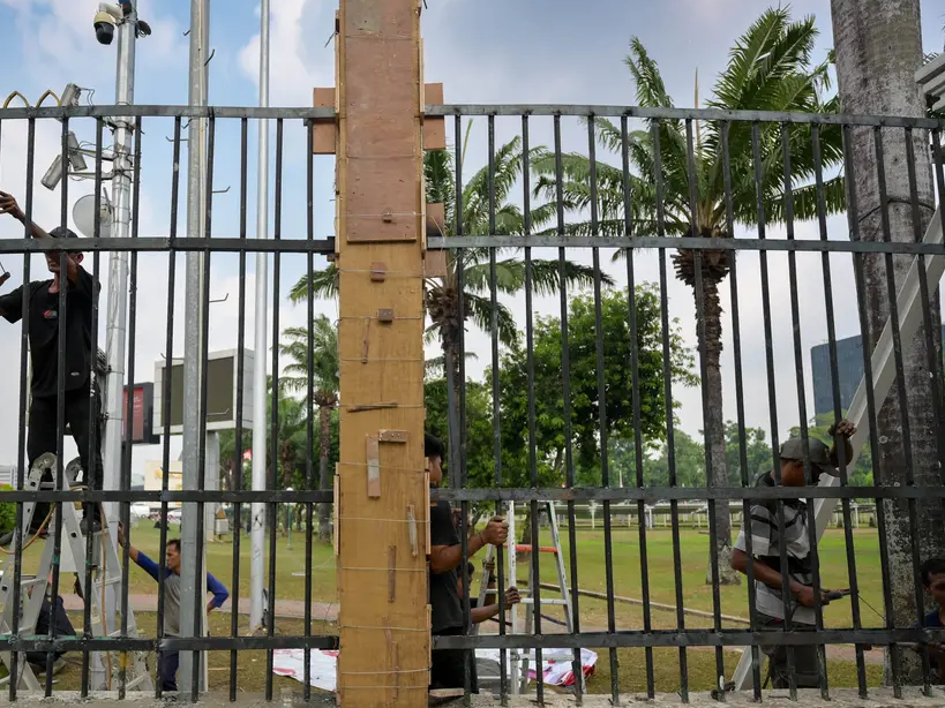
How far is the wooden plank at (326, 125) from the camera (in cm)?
349.4
